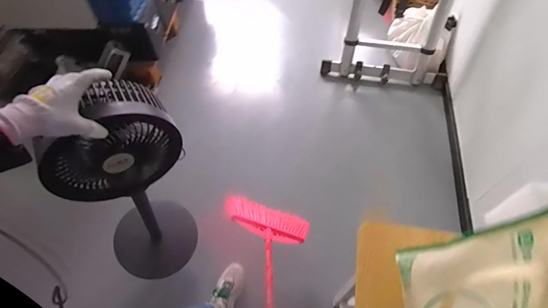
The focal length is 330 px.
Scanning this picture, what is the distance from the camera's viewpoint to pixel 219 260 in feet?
4.203

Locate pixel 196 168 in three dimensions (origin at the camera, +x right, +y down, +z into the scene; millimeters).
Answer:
(-497, 90, 2134)

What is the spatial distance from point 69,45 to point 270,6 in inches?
55.18

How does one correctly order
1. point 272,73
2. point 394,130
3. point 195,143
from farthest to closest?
point 272,73, point 195,143, point 394,130

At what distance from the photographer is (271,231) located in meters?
1.141

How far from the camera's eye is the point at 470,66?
4.724 feet

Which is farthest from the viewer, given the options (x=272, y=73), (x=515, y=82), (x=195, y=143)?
(x=272, y=73)

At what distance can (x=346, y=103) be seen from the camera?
188.2 centimetres

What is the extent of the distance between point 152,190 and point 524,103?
1930 mm

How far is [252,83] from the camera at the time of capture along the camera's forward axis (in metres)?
2.573

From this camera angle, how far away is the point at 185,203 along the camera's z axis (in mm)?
2177

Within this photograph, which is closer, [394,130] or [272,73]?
[394,130]

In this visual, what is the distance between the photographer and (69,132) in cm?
45.8

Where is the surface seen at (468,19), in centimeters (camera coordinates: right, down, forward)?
(95.3, -65.8, 164.0)

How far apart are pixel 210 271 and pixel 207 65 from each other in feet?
4.128

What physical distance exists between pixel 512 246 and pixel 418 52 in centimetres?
143.1

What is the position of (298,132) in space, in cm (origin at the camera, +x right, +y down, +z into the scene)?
(14.8, -13.1, 203.9)

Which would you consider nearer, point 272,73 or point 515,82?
point 515,82

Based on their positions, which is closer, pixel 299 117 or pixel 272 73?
pixel 299 117

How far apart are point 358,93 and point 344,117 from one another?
0.166 m

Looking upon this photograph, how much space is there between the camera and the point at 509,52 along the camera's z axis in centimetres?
119.0

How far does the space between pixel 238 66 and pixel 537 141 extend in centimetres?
197.8

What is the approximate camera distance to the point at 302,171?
2098mm
